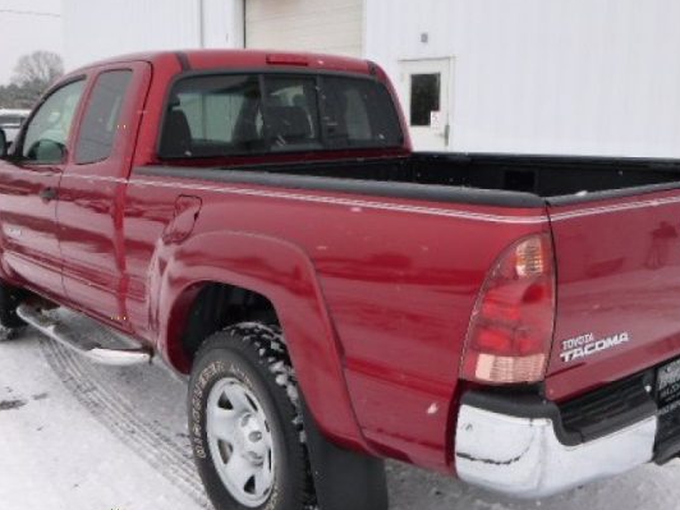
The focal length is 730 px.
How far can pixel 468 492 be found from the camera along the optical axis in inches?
125

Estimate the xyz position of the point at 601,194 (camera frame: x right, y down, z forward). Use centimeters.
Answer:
(75, -17, 206)

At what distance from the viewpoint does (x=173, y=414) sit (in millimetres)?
3999

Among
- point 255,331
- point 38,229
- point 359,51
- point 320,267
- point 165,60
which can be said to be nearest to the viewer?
point 320,267

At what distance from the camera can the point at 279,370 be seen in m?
2.58

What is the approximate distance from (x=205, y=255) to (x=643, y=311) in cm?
157

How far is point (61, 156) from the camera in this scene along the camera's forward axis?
4058 millimetres

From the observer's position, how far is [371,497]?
2.57 m

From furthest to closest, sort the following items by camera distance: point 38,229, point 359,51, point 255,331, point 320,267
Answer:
point 359,51
point 38,229
point 255,331
point 320,267

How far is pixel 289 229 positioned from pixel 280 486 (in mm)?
908

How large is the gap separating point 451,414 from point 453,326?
254 mm

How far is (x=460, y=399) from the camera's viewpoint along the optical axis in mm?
1992

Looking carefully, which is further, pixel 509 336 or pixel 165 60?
pixel 165 60

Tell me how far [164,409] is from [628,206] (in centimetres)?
284

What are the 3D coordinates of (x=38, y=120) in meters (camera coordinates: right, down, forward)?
(-1.92, -0.86, 4.74)

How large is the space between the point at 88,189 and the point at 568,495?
268cm

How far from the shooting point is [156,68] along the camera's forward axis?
11.4 feet

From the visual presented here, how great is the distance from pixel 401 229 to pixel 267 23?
1311 cm

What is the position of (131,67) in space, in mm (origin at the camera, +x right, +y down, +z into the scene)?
(-1022, -920, 3618)

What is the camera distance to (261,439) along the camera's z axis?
276 cm

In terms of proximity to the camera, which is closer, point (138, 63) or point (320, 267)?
point (320, 267)

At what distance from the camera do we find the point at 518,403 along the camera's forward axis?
6.29ft

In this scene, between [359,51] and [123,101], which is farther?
[359,51]
